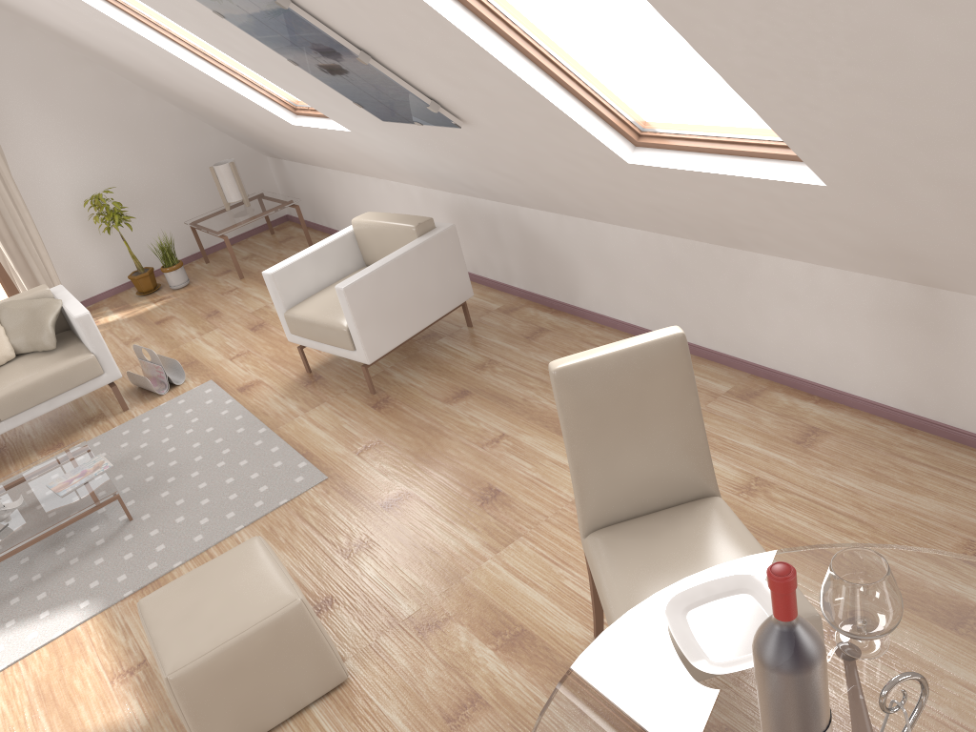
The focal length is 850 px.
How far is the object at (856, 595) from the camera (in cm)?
149.6
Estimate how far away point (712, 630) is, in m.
1.614
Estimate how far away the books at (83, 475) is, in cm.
401.9
